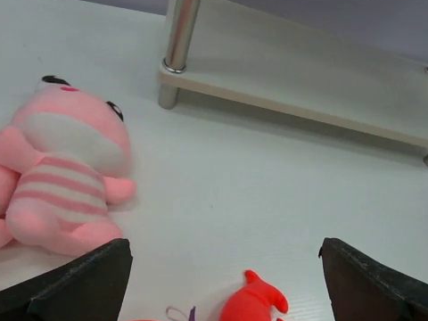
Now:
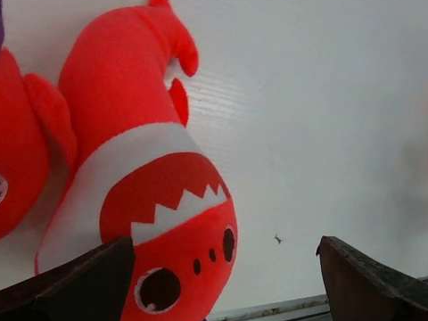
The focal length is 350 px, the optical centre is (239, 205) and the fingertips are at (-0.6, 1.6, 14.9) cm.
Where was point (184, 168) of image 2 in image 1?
out of view
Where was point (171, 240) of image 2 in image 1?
out of view
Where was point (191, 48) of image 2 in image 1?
[280, 296]
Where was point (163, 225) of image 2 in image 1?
out of view
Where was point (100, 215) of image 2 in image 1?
out of view
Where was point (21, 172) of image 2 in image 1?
out of view
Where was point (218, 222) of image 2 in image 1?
out of view
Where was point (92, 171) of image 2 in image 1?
out of view
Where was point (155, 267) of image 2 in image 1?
out of view
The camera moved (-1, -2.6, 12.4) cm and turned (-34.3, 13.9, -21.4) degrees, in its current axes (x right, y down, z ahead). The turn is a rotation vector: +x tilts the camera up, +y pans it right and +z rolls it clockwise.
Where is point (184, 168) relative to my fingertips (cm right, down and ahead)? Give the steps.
In image 1: out of view, so can't triangulate
Depth ≈ 17.3 cm
Right of the camera = (x − centre x) × depth ÷ focal length = (184 − 239) × 17.3 ÷ 350 = -2.7 cm
Down from the camera = (y − centre y) × depth ÷ focal length = (168 − 205) × 17.3 ÷ 350 = -1.8 cm
Offset = (right, down, depth) − fingertips = (-2.7, -1.8, 17.3) − (-0.6, 1.6, 14.9) = (-2.1, -3.4, 2.4) cm
Would closing now pinch that exact spot? no
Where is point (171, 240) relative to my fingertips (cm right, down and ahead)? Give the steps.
In image 1: out of view, so can't triangulate
Depth ≈ 16.5 cm
Right of the camera = (x − centre x) × depth ÷ focal length = (171 − 239) × 16.5 ÷ 350 = -3.2 cm
Down from the camera = (y − centre y) × depth ÷ focal length = (240 − 205) × 16.5 ÷ 350 = 1.6 cm
Offset = (right, down, depth) − fingertips = (-3.2, 1.6, 16.5) − (-0.6, 1.6, 14.9) = (-2.6, 0.0, 1.6) cm
Would closing now pinch that exact spot? maybe
